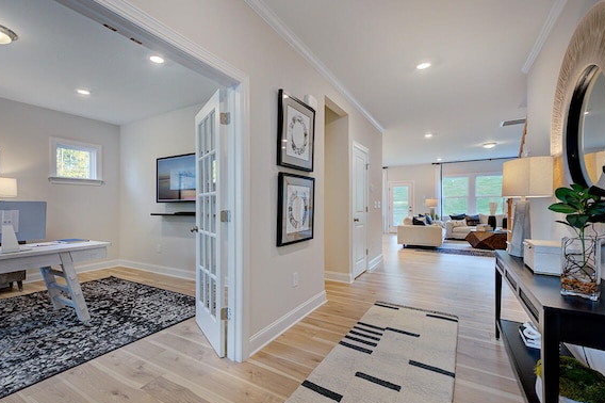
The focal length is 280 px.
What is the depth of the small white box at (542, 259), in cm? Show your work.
Edge pixels: (523, 257), (561, 257)
Physical span ≈ 20.1 cm
Span in the image = 561 − 523 = 38 px
Depth = focal length × physical span ÷ span in the image = 280 × 20.1 ÷ 38 = 148.1 cm
